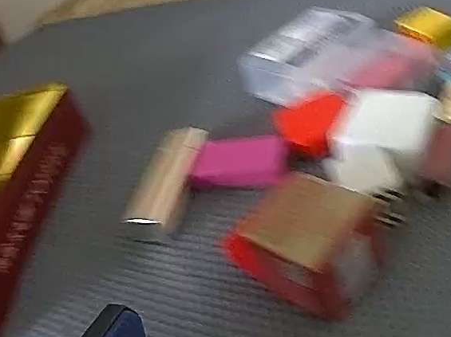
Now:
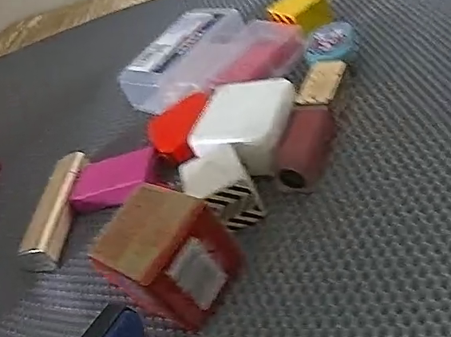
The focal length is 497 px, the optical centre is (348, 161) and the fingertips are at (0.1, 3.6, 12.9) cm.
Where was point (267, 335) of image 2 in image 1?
[401, 331]
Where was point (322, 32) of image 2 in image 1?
out of view
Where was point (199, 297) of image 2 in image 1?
[346, 289]
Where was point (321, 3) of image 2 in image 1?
out of view
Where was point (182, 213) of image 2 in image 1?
[348, 207]
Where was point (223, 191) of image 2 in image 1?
[378, 193]
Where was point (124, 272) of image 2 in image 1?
[286, 256]
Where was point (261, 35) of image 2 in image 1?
[389, 46]
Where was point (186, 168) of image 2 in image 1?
[335, 164]
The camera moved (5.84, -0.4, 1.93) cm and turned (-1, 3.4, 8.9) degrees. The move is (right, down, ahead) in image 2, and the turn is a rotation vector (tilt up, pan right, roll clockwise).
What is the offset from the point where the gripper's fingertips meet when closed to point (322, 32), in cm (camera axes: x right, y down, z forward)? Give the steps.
Match in image 1: out of view, so can't triangulate
Depth by eye ≈ 30.9 cm
Right of the camera ≈ -1.7 cm
Down from the camera ≈ -8.2 cm
From the fingertips = (right, down, depth) − fingertips = (-1.7, -8.2, 30.9) − (0.1, 3.6, 12.9) = (-1.8, -11.8, 18.0) cm
Would the fingertips close on that exact spot? no
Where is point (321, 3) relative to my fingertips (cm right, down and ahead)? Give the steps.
Match in image 1: out of view, so can't triangulate
Depth by eye ≈ 33.3 cm
Right of the camera ≈ -1.9 cm
Down from the camera ≈ -11.0 cm
From the fingertips = (right, down, depth) − fingertips = (-1.9, -11.0, 33.3) − (0.1, 3.6, 12.9) = (-2.0, -14.6, 20.4) cm
Would the fingertips close on that exact spot? no
